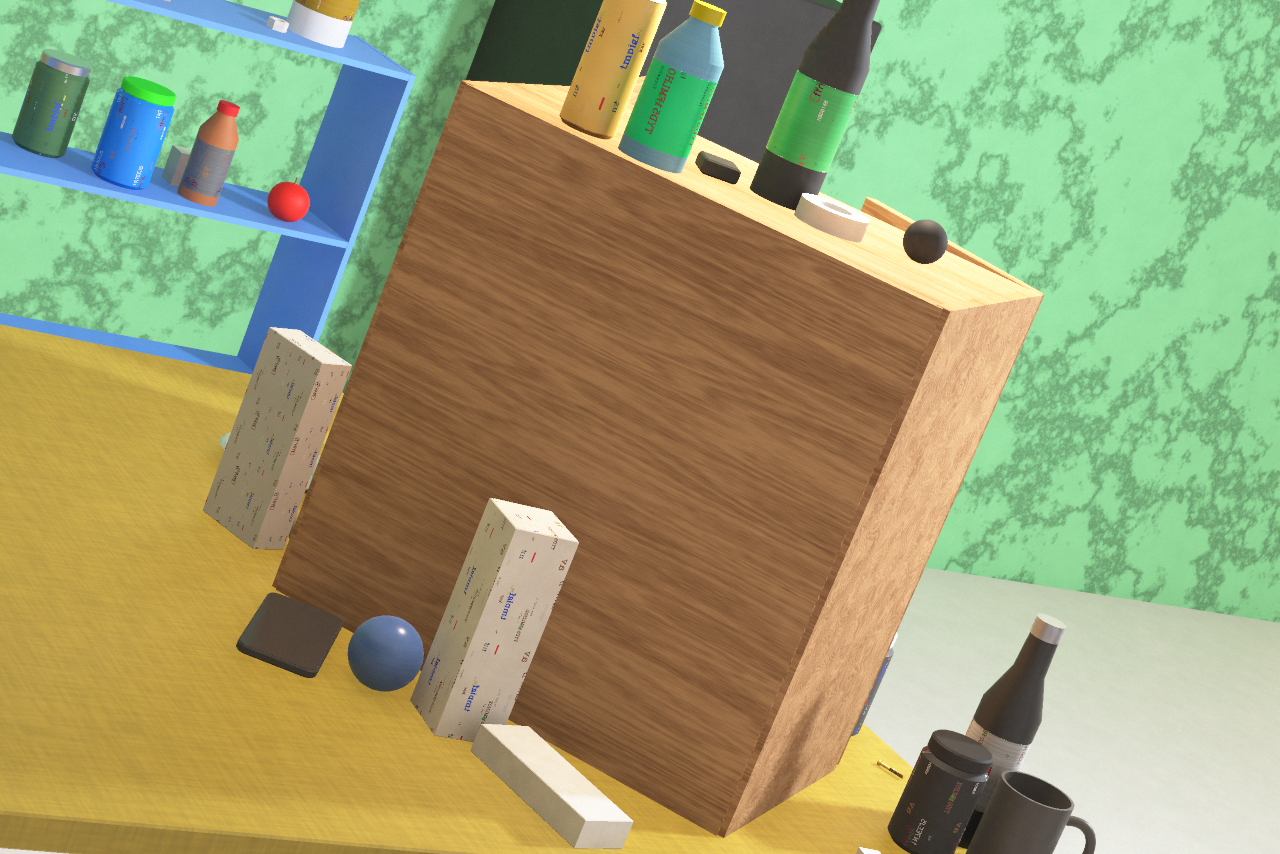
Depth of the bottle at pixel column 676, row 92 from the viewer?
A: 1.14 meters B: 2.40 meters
B
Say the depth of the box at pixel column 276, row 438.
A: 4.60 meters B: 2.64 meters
B
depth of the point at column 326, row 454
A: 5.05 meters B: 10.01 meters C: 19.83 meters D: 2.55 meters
D
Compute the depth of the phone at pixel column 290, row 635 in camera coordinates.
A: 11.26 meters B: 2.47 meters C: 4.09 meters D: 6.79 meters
B
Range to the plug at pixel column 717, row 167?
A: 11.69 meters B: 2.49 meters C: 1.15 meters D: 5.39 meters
B
